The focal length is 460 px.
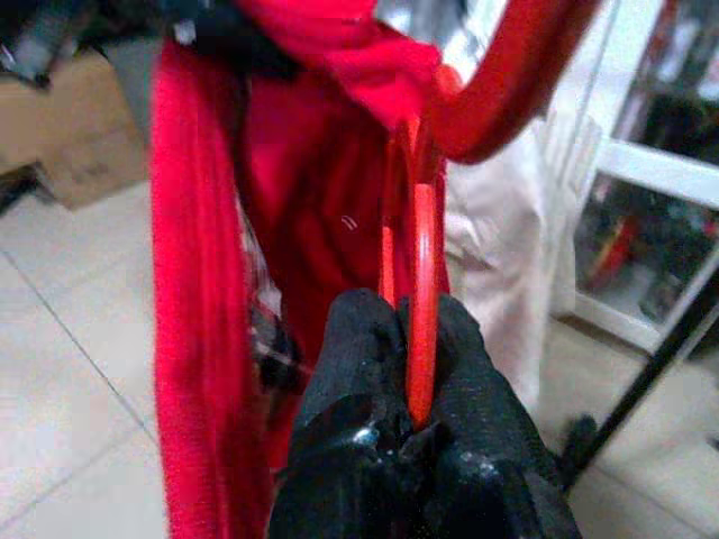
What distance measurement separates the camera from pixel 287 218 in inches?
7.39

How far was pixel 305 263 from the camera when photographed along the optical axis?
0.195 m

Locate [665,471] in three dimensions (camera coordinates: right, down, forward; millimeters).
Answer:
(570, 386, 840)

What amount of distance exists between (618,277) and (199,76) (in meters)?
0.995

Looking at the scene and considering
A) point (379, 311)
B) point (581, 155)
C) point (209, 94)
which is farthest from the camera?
point (581, 155)

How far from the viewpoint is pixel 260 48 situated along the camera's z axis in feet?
0.526

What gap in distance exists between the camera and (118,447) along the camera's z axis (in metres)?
0.863

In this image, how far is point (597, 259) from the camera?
942 millimetres

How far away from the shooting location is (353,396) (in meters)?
0.063

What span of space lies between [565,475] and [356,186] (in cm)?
79.3

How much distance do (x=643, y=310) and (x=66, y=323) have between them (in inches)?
51.90

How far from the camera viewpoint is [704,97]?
685mm

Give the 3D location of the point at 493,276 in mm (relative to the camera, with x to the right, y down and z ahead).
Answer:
(136, 12, 461)

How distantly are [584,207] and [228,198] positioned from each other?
854mm

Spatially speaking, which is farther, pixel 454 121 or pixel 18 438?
pixel 18 438

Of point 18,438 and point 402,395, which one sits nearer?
point 402,395

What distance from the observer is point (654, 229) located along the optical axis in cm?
85.4
